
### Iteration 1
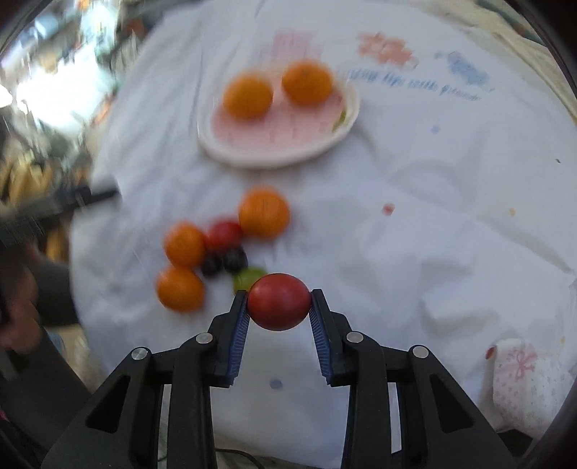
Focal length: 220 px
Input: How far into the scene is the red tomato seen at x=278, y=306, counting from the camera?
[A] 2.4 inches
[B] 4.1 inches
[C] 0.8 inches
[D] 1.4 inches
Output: B

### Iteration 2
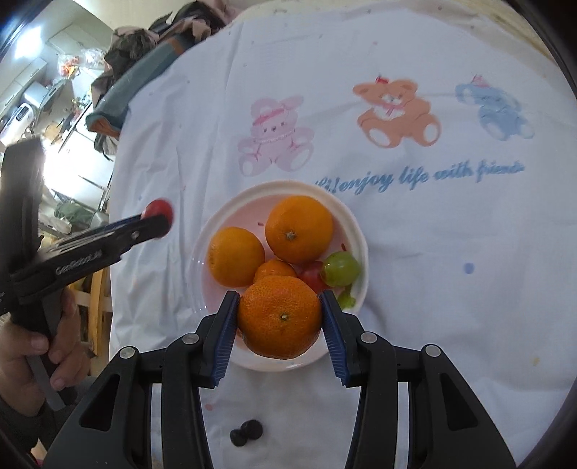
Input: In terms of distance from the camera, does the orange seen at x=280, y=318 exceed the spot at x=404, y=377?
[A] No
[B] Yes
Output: B
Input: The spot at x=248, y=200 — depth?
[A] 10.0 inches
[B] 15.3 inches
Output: A
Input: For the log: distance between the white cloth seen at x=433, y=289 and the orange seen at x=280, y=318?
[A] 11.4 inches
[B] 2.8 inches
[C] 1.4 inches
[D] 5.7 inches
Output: D
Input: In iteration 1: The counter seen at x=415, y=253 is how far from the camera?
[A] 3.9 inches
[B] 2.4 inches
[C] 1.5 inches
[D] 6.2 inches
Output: D
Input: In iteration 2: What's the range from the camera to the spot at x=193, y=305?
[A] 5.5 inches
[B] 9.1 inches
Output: B
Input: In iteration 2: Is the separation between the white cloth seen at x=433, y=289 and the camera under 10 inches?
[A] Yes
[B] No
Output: A
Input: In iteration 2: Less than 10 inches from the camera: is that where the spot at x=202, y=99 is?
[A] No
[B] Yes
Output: A
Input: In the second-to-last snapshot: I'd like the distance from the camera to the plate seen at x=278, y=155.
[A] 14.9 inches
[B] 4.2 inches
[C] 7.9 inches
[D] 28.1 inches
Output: C
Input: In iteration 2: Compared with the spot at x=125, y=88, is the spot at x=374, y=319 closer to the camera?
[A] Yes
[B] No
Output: A
